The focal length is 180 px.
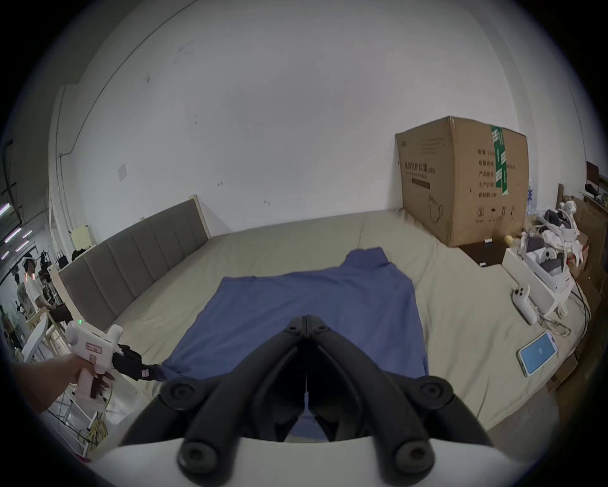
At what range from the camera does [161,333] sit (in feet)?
1.399

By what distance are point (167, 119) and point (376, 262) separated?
1.872 meters

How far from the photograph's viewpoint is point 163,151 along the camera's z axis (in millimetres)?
1142

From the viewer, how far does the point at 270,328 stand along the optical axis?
0.415 meters

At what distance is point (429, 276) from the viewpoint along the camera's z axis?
457mm

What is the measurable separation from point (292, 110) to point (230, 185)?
688 mm

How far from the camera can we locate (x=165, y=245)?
3.058ft

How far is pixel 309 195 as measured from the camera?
117.8 centimetres

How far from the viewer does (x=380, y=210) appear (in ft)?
3.661

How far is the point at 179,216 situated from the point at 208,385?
1.352 metres

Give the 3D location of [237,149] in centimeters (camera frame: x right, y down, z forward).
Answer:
(-46.6, -66.2, 109.4)

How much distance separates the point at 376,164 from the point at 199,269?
1.221 meters

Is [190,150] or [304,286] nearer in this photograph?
[304,286]

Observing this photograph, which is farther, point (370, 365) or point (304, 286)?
point (304, 286)

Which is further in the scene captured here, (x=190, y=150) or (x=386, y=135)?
(x=190, y=150)

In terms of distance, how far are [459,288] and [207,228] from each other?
5.393 ft

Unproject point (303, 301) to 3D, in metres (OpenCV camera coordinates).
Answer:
(-0.001, 0.162, 0.492)

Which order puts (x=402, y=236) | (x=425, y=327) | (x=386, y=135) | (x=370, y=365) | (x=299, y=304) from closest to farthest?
(x=370, y=365), (x=425, y=327), (x=299, y=304), (x=402, y=236), (x=386, y=135)

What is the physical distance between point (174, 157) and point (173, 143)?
12.3cm

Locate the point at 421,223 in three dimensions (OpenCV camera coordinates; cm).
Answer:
(63.2, -11.2, 83.6)

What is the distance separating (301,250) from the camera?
2.642 feet

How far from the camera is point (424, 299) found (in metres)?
0.388

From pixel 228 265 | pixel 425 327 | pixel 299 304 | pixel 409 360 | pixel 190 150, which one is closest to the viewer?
pixel 409 360
